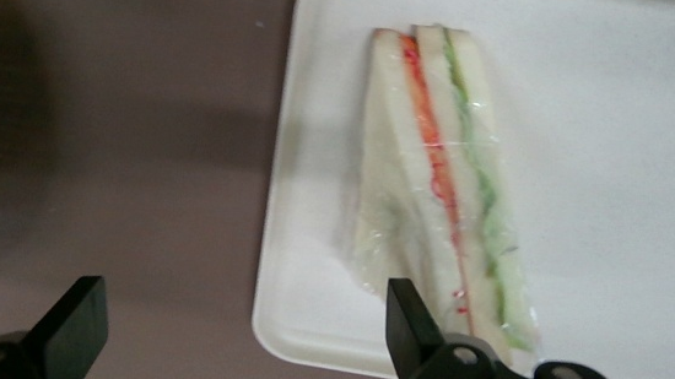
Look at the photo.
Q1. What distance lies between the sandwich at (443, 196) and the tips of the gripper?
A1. 0.095 meters.

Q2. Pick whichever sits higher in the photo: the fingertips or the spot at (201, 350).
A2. The fingertips.

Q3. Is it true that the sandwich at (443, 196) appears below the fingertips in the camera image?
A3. No.

